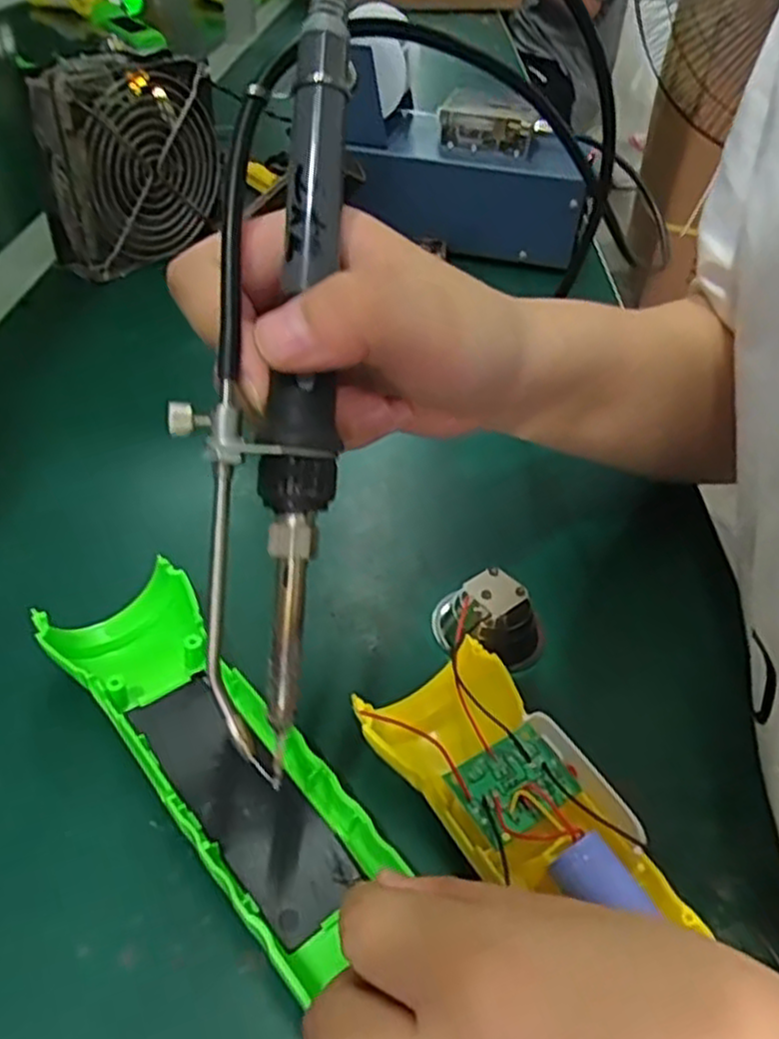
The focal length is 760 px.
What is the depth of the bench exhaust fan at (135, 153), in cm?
51.2
